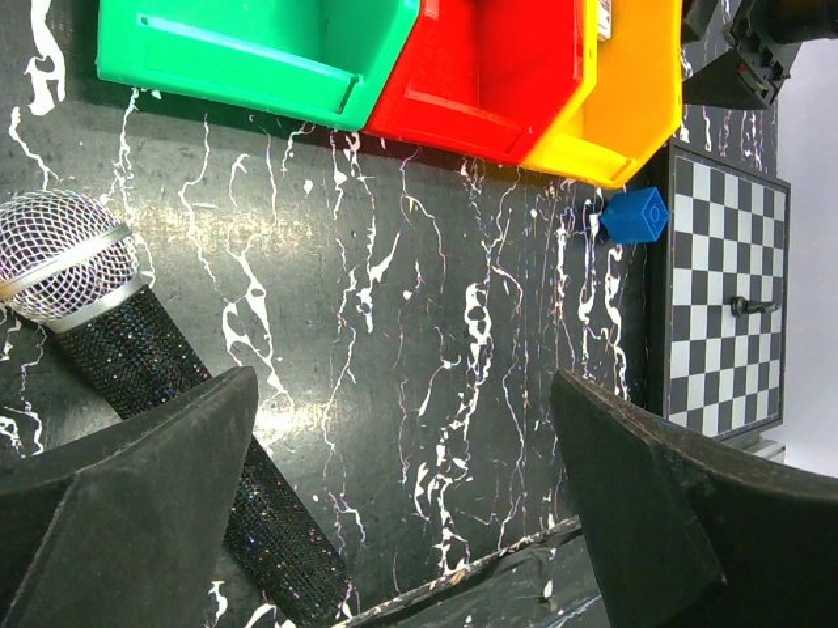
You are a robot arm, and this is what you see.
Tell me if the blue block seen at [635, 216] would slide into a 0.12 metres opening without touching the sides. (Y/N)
Y
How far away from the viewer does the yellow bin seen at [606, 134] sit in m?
0.409 metres or so.
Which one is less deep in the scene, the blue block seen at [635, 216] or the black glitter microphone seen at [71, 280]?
The black glitter microphone is nearer the lens.
